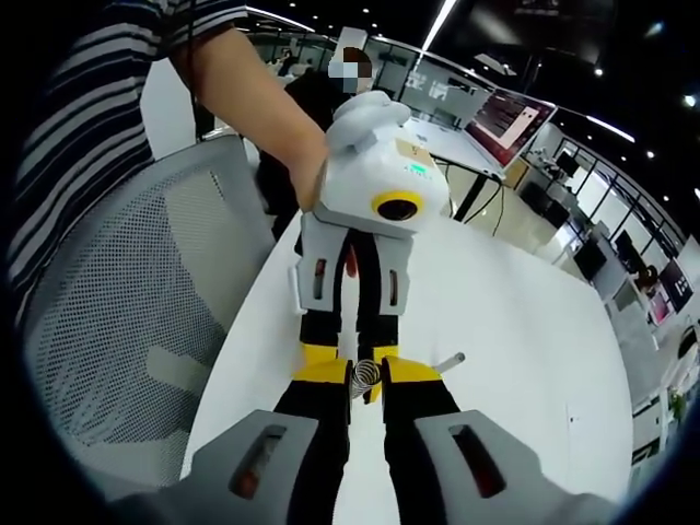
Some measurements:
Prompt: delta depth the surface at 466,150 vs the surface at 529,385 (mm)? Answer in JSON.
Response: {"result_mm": 272}

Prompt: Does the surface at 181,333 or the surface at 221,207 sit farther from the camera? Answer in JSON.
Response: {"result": "surface at 221,207"}

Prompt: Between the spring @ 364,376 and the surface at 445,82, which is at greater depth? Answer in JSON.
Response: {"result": "surface at 445,82"}

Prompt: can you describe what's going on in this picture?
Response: it's a fisheye view of an office, looking over a white table where two grippers with black and yellow fingers meet around a small coil. someone in a striped top is reaching in to hold the far gripper, and another person is in the background. there are desks and screens further back.

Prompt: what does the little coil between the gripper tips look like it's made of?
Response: it looks like metal wire.

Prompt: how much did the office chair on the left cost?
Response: i can't tell its price from a photo.

